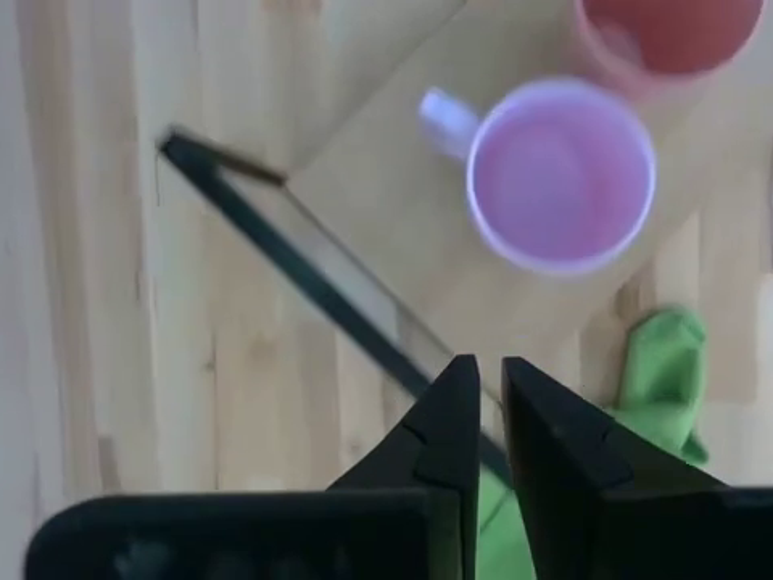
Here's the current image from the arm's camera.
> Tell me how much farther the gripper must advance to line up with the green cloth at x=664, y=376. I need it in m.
0.225 m
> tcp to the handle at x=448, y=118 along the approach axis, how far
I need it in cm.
16.9 cm
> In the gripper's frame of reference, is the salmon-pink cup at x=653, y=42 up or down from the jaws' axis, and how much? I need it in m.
0.084 m up
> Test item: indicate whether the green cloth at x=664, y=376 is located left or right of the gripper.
Right
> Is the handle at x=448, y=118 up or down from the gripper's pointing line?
Up
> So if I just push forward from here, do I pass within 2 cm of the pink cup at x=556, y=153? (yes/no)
No
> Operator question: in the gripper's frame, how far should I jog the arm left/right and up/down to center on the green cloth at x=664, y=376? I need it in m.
0.137 m right and 0.129 m down
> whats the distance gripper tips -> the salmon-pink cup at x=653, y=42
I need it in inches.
10.8 in
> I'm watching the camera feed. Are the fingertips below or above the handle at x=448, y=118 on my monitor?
Below
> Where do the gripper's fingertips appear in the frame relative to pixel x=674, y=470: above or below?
Above
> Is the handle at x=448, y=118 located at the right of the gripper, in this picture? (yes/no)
No
